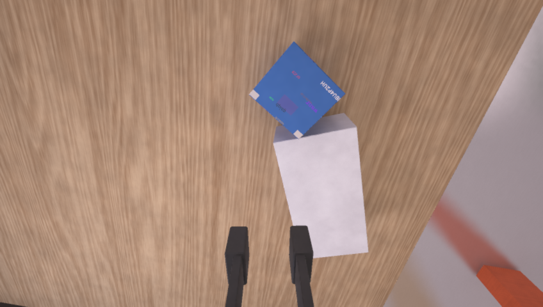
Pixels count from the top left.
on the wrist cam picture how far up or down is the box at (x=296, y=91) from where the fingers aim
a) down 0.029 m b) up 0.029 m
b
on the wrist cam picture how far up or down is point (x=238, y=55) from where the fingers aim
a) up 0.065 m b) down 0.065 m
a
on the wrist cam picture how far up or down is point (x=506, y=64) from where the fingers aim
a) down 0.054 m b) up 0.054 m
b
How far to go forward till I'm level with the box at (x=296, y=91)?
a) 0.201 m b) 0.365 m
a
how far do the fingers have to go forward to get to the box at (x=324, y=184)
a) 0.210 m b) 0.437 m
a
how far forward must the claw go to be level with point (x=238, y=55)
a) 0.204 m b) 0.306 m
b
